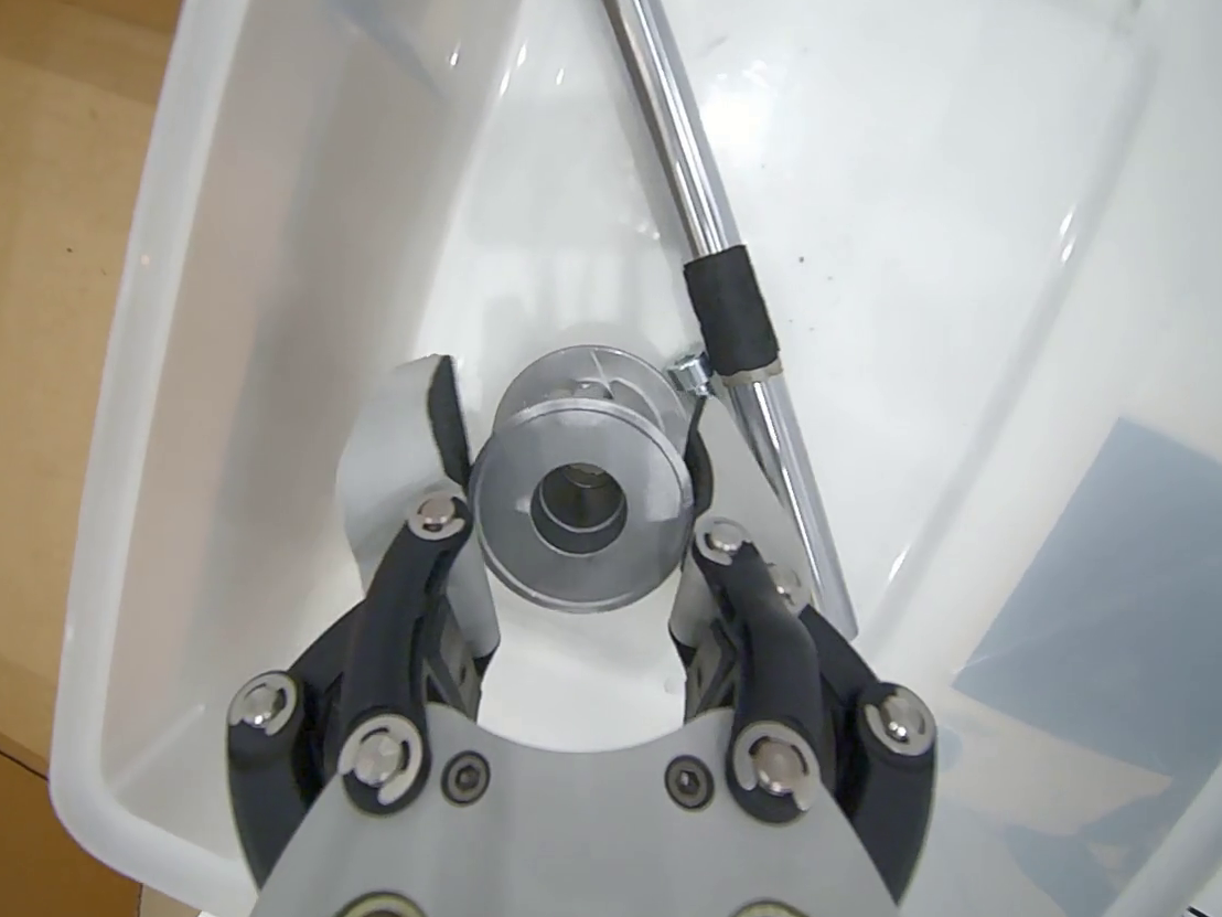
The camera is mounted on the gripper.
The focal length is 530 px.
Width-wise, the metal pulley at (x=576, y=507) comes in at 0.044 meters.
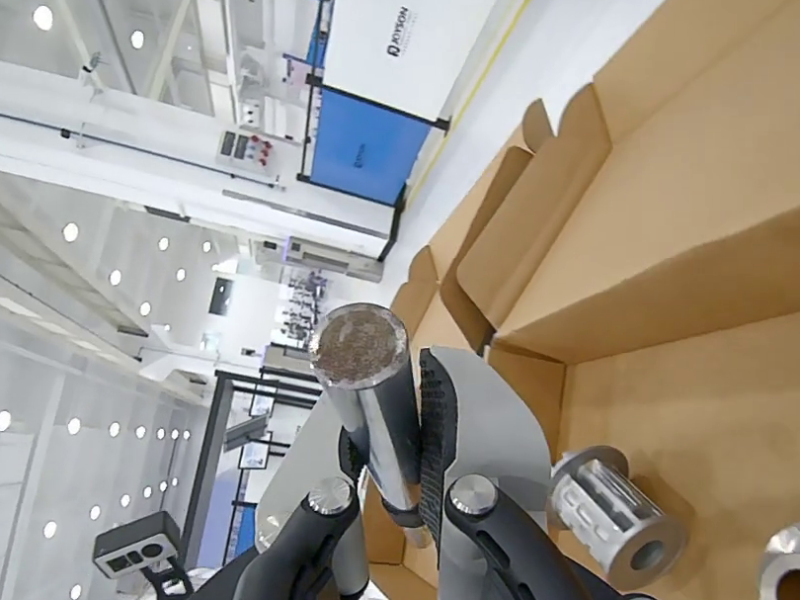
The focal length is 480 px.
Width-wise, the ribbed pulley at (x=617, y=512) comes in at 0.040 meters.
